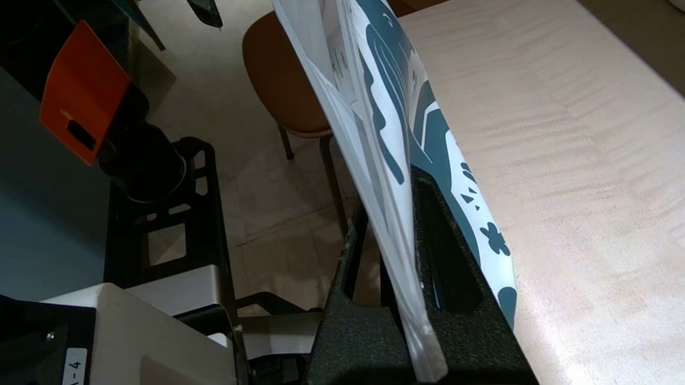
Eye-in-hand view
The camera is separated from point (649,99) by 31.9cm.
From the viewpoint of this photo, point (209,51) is 186.9cm away.
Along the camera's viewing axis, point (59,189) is 102.1cm out.
